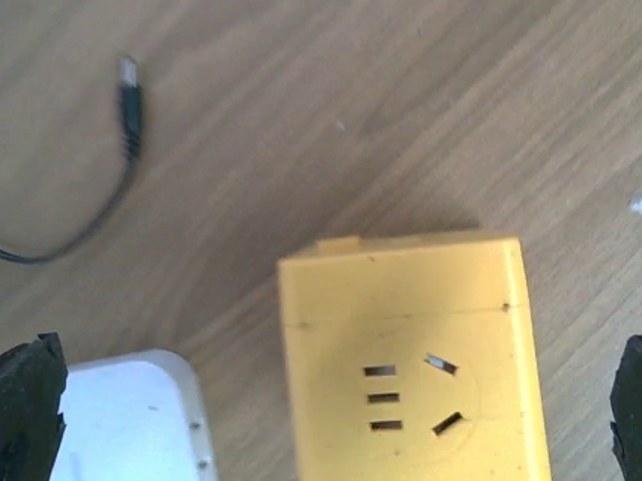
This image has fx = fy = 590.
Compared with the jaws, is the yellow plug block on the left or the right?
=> Horizontally, the yellow plug block is offset from the gripper to the right.
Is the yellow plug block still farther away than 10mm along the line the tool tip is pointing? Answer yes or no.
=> yes
